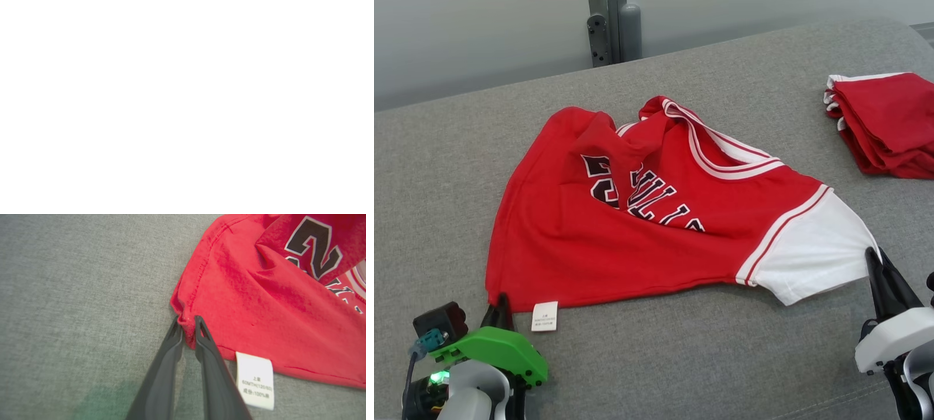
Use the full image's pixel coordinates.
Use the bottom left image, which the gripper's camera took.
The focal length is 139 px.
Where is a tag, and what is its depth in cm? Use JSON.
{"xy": [255, 380], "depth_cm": 8.7}
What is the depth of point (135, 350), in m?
0.088
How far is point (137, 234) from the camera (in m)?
0.134
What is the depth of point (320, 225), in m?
0.149
